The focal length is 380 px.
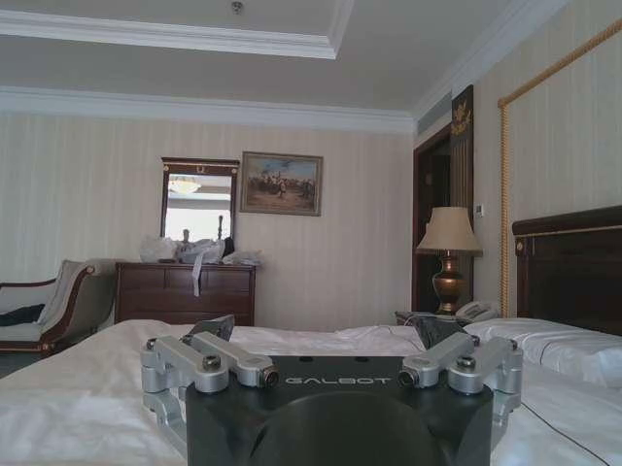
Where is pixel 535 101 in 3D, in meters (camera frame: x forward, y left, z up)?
(2.122, -1.286, 0.758)

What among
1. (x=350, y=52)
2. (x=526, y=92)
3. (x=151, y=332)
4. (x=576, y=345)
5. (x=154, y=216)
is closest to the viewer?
(x=576, y=345)

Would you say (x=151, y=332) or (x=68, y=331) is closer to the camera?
(x=151, y=332)

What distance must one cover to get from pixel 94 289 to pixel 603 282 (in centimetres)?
337.4

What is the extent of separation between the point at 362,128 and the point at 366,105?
241 millimetres

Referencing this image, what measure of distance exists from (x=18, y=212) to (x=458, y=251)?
391.9 centimetres

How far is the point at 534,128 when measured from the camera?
6.960 ft

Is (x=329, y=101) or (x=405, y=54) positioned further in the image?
(x=329, y=101)

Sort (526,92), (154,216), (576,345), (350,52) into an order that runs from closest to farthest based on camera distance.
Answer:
(576,345) → (526,92) → (350,52) → (154,216)

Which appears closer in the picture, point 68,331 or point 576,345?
point 576,345

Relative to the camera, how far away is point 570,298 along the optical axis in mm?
1751

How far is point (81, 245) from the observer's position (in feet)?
11.91

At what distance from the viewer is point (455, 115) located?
3.02 m

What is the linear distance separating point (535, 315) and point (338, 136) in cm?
259.0

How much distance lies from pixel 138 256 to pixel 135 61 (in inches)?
68.85

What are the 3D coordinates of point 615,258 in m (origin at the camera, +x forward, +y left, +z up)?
(1.526, -1.252, -0.093)

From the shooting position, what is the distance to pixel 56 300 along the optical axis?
291.5cm

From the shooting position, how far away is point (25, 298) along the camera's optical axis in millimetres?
3384

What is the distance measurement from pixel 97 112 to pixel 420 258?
3.51m

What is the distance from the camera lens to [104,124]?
372.2 cm

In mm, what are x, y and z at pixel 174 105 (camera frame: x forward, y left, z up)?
(3796, 1325, 1311)

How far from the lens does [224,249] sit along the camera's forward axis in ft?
11.23

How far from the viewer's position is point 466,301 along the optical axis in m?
2.68
